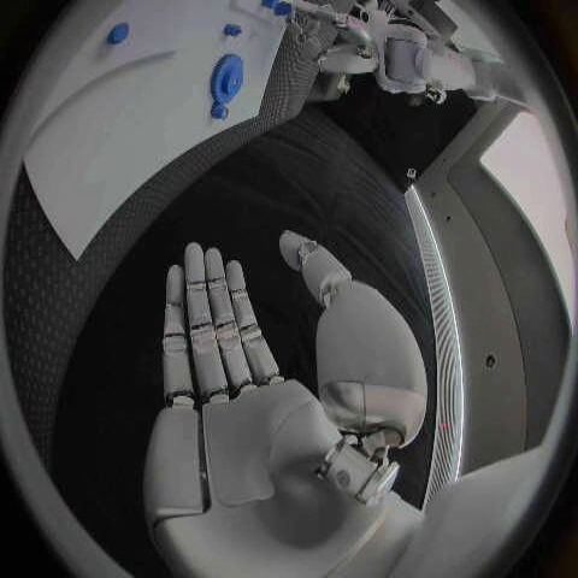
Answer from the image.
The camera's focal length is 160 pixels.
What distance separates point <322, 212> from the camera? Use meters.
0.699
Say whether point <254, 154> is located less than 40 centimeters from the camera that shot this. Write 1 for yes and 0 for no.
0
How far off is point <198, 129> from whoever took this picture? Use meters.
0.160
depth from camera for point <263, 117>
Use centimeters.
28.2
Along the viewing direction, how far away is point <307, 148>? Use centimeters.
77.7
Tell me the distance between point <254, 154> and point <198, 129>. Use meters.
0.540
